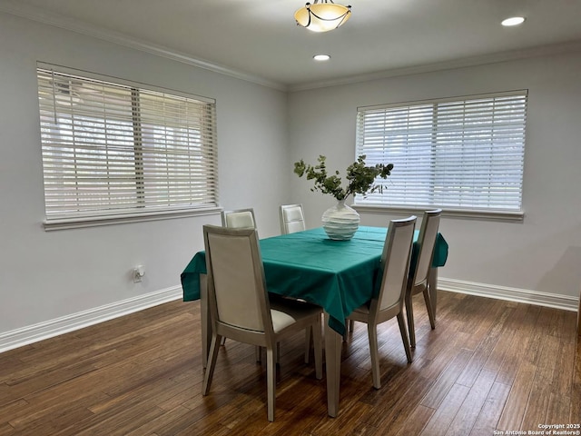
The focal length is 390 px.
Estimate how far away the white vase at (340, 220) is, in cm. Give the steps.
Opposite edges: (340, 200), (340, 240)
Physical size ≈ 29.8 cm
Size in the image = 240 − 200 = 40 px
Depth = focal length × physical size ÷ size in the image = 390 × 29.8 ÷ 40 = 290.6 cm
